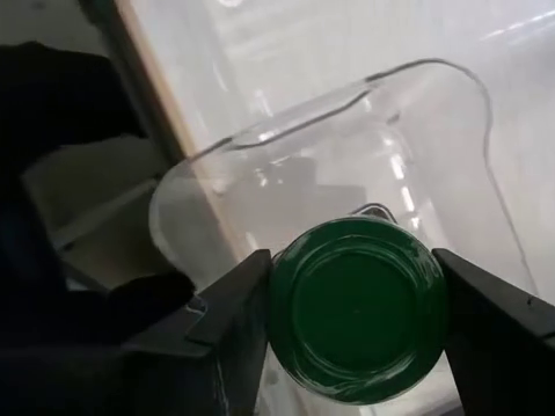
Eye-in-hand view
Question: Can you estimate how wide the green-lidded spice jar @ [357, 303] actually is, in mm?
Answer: I'd estimate 45 millimeters.

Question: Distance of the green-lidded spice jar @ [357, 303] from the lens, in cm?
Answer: Its depth is about 8.8 centimeters.

